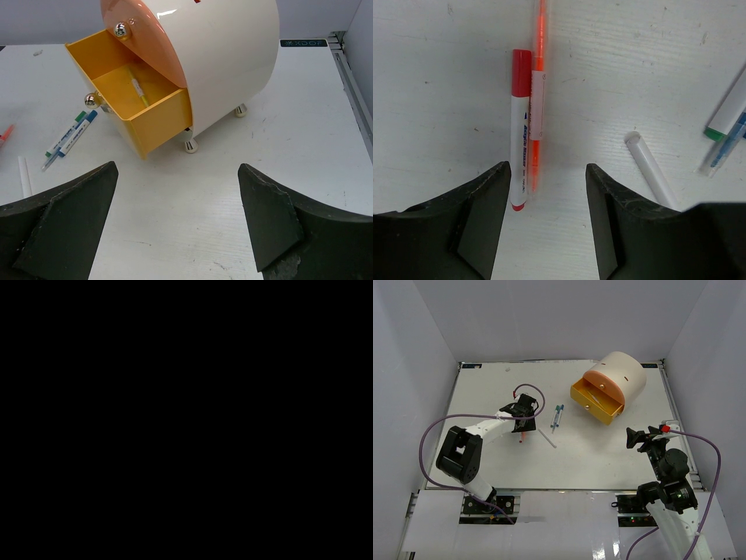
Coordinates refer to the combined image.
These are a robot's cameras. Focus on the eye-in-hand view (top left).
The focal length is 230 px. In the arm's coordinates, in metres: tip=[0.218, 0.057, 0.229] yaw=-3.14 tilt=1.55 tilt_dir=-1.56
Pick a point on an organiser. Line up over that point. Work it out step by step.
Organiser: at (233, 52)
Going straight down, the gripper lands at: (202, 250)
Error right in the image ≈ 0.057 m
Error up in the image ≈ 0.182 m
Image right, in the arm's axes = (cos(yaw), sin(yaw)) = (cos(-3.14), sin(-3.14)) = (-1.000, -0.002)
Image up, in the arm's axes = (-sin(yaw), cos(yaw)) = (0.002, -1.000)
Move = error right × image right + error up × image up = 0.057 × (-1.000, -0.002) + 0.182 × (0.002, -1.000) = (-0.057, -0.182) m
Goal = tip + move = (0.218, 0.057) + (-0.057, -0.182) = (0.161, -0.125) m
Distance to move = √((-0.057)² + (-0.182)²) = 0.191 m
Lined up before moving (within 0.02 m)? 0.191 ≥ 0.02, so no
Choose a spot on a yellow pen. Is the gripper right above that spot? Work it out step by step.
Yellow pen: at (139, 89)
Going straight down, the gripper lands at: (202, 250)
Error right in the image ≈ -0.091 m
Error up in the image ≈ 0.226 m
Image right, in the arm's axes = (cos(yaw), sin(yaw)) = (cos(-3.14), sin(-3.14)) = (-1.000, -0.002)
Image up, in the arm's axes = (-sin(yaw), cos(yaw)) = (0.002, -1.000)
Move = error right × image right + error up × image up = -0.091 × (-1.000, -0.002) + 0.226 × (0.002, -1.000) = (0.091, -0.226) m
Goal = tip + move = (0.218, 0.057) + (0.091, -0.226) = (0.309, -0.169) m
Distance to move = √(0.091² + (-0.226)²) = 0.244 m
Lined up (within 0.02 m)? 0.244 ≥ 0.02, so no
